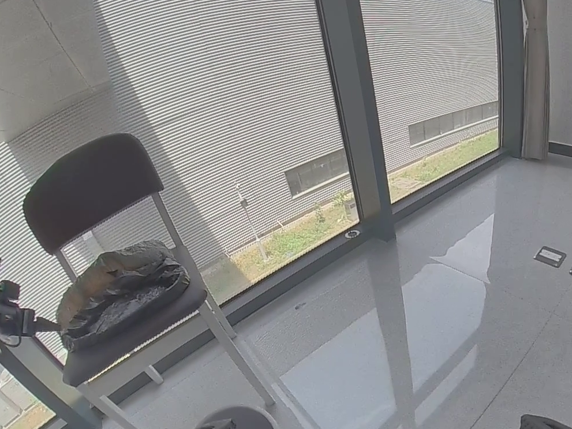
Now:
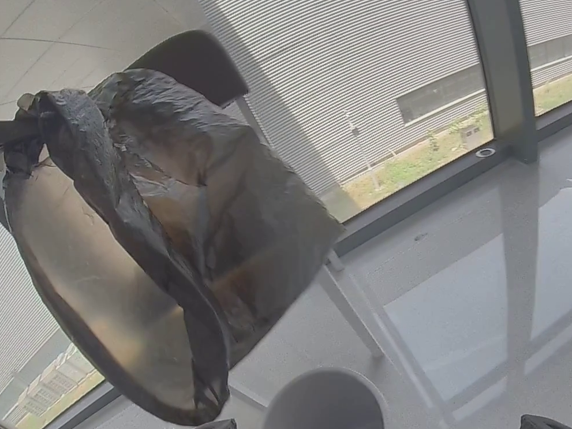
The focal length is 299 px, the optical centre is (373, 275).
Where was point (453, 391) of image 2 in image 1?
[333, 422]
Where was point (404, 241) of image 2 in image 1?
[288, 309]
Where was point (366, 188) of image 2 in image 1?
[254, 259]
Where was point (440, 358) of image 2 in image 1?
[321, 399]
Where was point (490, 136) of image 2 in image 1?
[358, 219]
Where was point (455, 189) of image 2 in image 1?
[329, 264]
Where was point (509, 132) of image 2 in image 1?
[371, 215]
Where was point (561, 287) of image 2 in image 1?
[411, 335]
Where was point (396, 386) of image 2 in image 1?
[288, 424]
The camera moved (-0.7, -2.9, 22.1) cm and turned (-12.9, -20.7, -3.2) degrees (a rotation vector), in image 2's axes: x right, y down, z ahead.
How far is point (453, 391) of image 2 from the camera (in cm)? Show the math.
In image 1: (333, 422)
Lens distortion: too large to triangulate
Depth ≈ 61.4 cm
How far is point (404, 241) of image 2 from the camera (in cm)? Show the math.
In image 1: (288, 309)
Lens distortion: small
With the camera's turn undone = (288, 309) rotated by (12.9, 20.7, 3.2) degrees = (399, 239)
Shift in x = 399 − 404 = -5 px, too small to triangulate
Depth ≈ 99.9 cm
